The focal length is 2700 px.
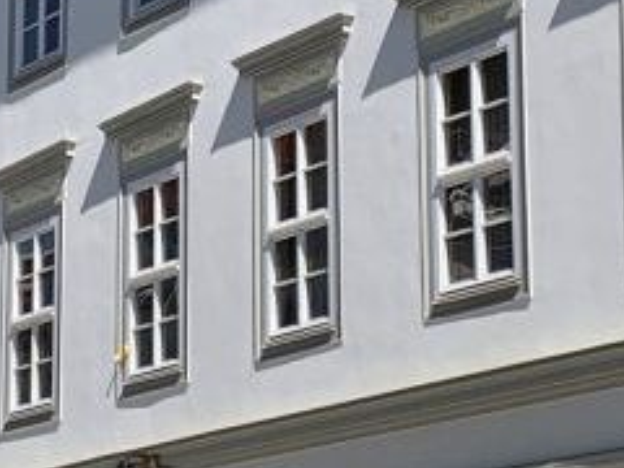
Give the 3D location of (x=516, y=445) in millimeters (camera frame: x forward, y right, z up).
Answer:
(16784, 1239, -1293)

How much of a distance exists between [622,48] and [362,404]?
3.20 meters

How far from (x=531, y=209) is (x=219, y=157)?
155 inches

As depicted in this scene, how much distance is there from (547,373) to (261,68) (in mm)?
4287

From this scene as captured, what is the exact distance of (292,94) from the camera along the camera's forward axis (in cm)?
1931

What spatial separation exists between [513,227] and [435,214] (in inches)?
31.6

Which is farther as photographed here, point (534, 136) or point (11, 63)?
point (11, 63)

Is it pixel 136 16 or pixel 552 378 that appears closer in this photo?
pixel 552 378

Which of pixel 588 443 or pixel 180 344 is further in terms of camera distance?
pixel 180 344

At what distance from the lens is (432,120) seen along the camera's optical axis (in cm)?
1773

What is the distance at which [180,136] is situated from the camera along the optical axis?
2066 cm

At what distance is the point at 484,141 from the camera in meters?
17.3

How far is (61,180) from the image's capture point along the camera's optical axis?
22.4 metres

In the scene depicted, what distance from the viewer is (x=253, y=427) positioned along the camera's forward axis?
1909cm

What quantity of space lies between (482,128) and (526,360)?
1591 millimetres

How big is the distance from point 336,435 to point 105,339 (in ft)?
11.9

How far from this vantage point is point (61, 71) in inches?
892

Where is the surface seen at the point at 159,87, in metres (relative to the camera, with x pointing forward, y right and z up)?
(20.99, -1.18, 1.14)

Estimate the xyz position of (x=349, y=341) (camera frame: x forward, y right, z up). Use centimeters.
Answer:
(1830, 25, -72)

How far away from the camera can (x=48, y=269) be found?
2252 centimetres

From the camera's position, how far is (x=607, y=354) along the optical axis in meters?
15.9
